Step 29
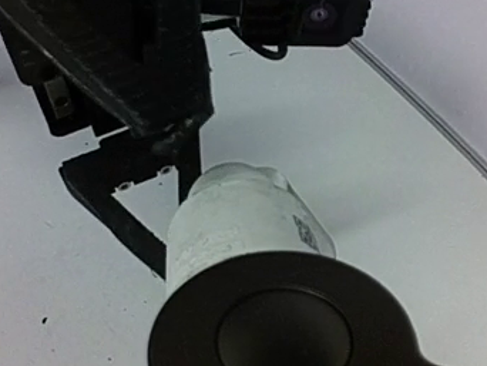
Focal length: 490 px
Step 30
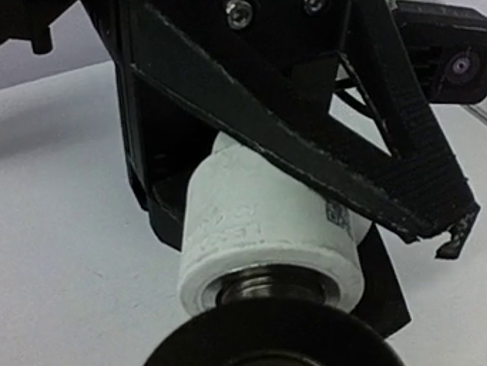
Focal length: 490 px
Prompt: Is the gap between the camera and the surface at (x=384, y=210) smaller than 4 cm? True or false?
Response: False

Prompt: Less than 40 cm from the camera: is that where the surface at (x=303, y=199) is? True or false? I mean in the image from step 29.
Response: False

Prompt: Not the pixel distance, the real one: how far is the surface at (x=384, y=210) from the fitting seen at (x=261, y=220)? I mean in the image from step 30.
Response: Just about 2.6 cm.

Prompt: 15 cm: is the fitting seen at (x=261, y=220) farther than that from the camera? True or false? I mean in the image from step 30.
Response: False

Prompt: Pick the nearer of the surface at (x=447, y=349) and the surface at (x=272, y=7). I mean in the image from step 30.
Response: The surface at (x=272, y=7) is closest.

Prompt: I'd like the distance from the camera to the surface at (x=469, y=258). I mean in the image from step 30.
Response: About 42.2 cm from the camera.

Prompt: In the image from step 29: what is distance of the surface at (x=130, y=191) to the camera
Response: Somewhere near 46.8 cm.

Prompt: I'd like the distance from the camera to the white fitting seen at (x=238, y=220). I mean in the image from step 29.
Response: Estimated at 10.2 cm.

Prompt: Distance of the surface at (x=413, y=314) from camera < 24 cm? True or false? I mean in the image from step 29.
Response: False

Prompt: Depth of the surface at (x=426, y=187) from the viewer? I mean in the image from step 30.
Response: Its depth is about 10.1 cm.

